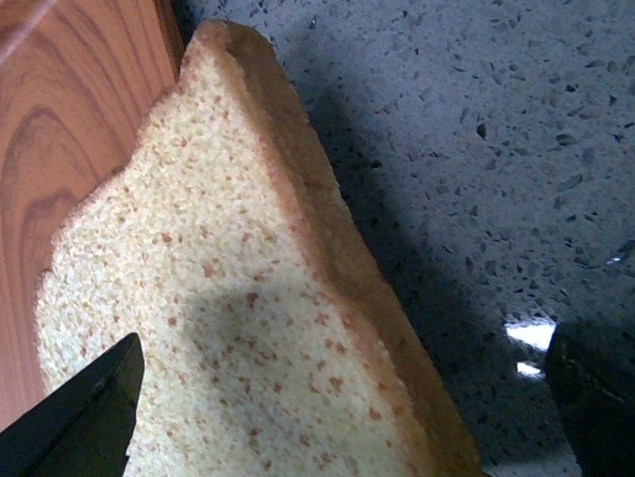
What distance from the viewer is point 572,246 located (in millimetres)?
100

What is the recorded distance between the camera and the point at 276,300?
95 mm

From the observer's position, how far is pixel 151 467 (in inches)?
4.89

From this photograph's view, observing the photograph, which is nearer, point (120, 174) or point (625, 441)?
point (625, 441)

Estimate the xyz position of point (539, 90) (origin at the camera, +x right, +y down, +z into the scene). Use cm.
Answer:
(4.4, -3.0, 10.0)

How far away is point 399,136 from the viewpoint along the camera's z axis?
11.6 cm

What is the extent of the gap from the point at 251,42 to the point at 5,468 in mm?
87

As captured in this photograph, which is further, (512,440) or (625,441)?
(512,440)

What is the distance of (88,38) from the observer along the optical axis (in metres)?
0.168

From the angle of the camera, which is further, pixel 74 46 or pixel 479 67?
pixel 74 46

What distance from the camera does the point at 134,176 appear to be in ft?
0.386

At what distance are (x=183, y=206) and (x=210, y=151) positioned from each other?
0.015 metres

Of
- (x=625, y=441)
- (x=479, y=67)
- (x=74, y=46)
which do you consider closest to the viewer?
(x=625, y=441)

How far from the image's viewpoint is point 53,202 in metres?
0.187

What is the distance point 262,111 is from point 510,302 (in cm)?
6.5

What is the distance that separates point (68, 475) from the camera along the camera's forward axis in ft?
0.233

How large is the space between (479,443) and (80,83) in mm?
170

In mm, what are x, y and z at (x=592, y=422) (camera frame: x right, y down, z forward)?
(49, 33, 90)

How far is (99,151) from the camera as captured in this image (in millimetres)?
170

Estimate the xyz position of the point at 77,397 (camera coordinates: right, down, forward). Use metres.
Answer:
(-0.038, 0.025, 0.076)

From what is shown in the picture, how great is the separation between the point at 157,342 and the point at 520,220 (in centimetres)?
8.8

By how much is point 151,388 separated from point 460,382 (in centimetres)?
7.5

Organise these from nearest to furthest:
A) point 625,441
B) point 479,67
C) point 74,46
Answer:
1. point 625,441
2. point 479,67
3. point 74,46
